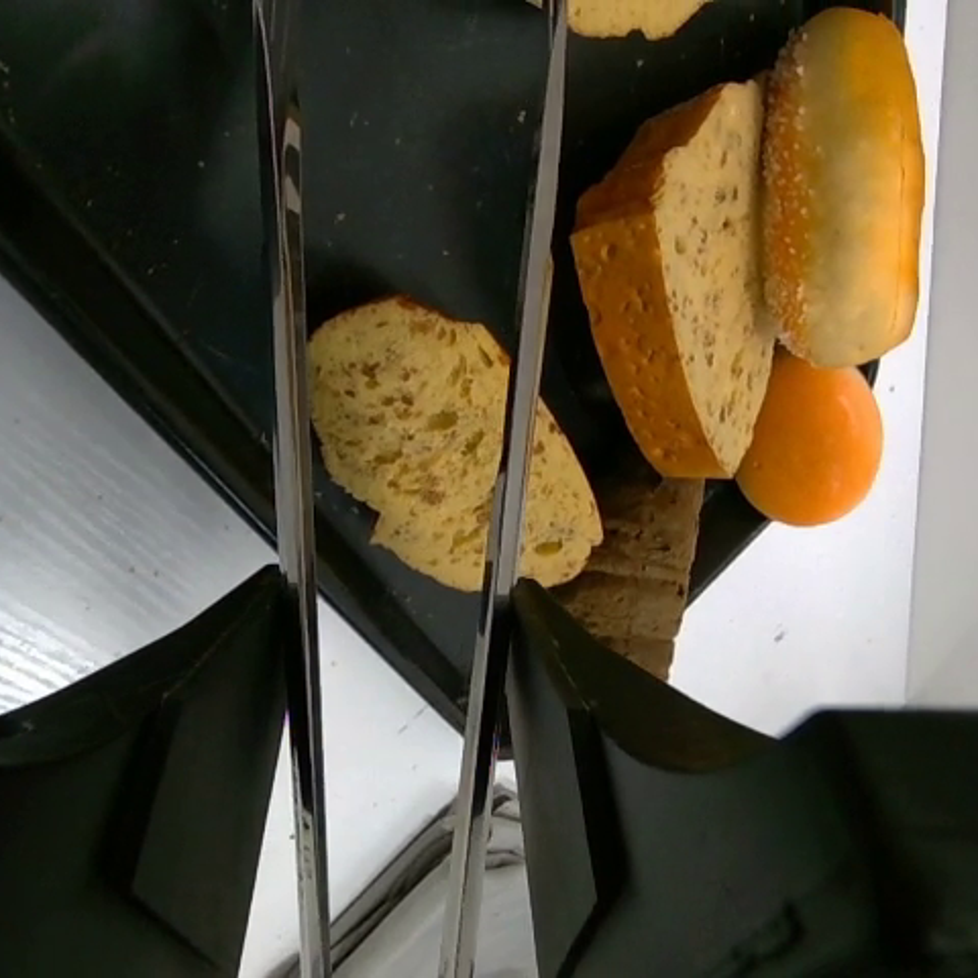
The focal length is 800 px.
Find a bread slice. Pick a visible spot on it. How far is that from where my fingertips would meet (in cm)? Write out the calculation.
Where the fingertips would meet: pixel (395, 586), depth ≈ 14.9 cm
Bread slice: pixel (665, 239), depth ≈ 18.8 cm
Forward = object depth - fingertip depth = 18.8 - 14.9 = 3.9 cm
Right of the fingertips ≈ 6.2 cm
Down from the fingertips ≈ -7.7 cm
Straight-line distance = sqrt(forward^2 + right^2 + down^2) = sqrt(3.9^2 + 6.2^2 + (-7.7)^2) = 10.6 cm
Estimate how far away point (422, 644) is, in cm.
28.0
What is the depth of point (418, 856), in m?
0.36
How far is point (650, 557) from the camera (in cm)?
25.2
